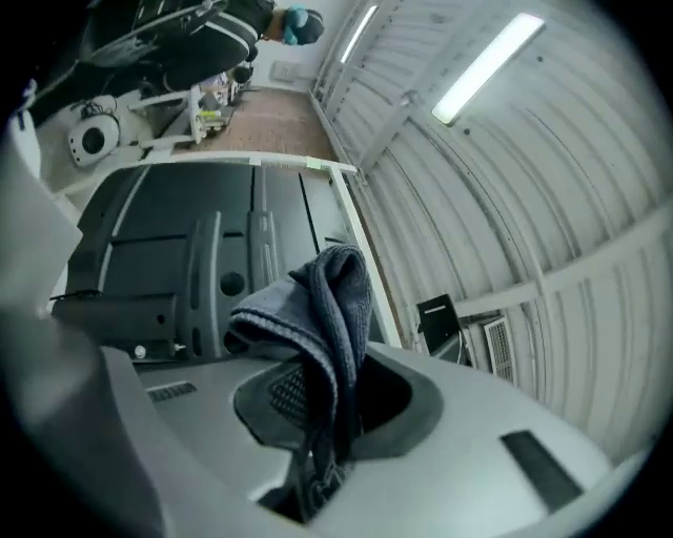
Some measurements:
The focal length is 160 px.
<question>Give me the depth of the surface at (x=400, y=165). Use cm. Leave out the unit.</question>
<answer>159.9</answer>
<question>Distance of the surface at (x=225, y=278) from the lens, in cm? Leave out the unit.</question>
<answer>16.6</answer>
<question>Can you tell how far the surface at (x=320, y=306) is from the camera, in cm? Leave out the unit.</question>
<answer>7.7</answer>
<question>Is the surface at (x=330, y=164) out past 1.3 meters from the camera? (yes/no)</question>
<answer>no</answer>
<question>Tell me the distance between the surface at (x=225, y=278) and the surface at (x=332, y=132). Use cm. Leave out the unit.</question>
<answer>304.4</answer>
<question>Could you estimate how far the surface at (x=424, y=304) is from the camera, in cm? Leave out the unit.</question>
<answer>38.8</answer>
